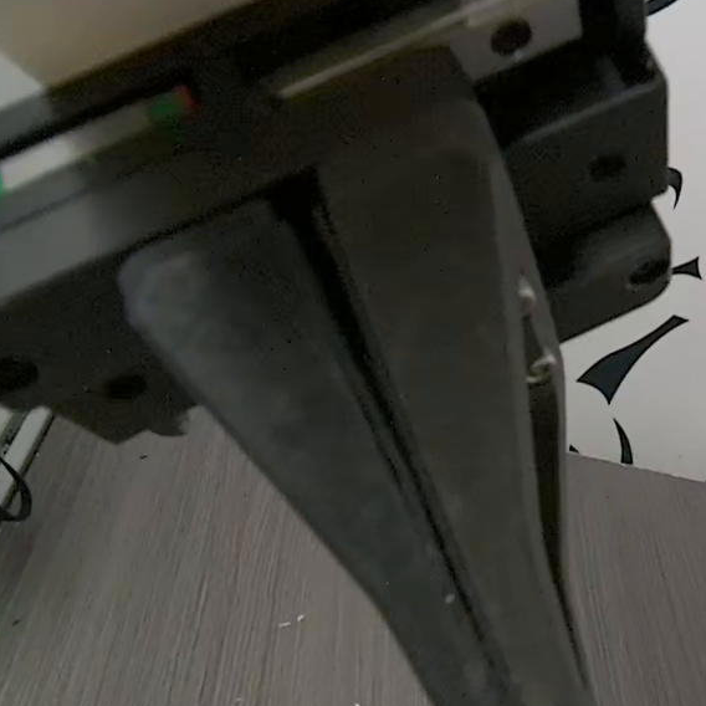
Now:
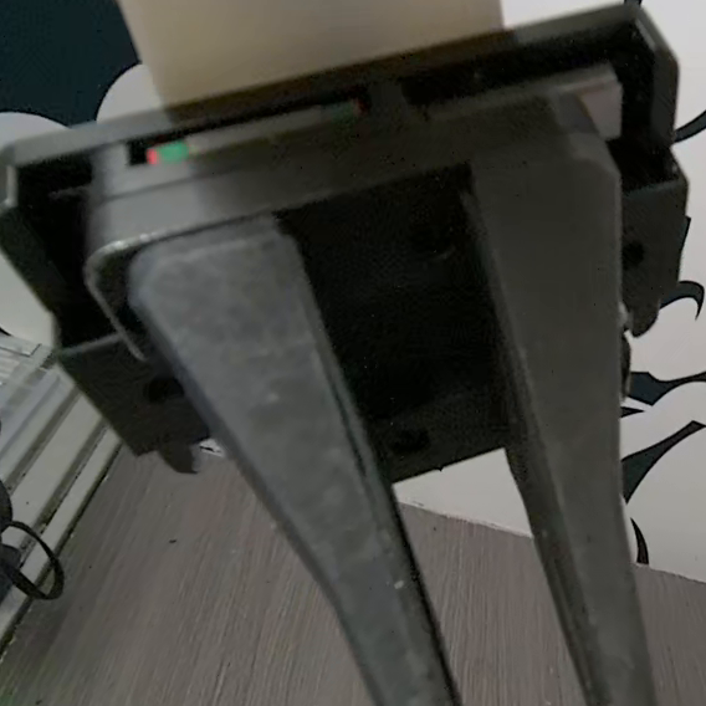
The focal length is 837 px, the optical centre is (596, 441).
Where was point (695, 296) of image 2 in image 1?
[675, 185]
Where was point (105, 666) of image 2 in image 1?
[82, 584]
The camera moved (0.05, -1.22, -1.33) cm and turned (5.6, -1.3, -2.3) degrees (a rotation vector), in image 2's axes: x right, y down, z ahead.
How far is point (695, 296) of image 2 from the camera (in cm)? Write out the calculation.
Match in image 1: (675, 185)
Lens distortion: small, but non-square pixels can throw off triangulation
Estimated depth ≈ 73.0 cm
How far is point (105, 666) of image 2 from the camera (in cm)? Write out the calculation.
Match in image 1: (82, 584)
Lens distortion: small, but non-square pixels can throw off triangulation
Estimated depth ≈ 50.5 cm
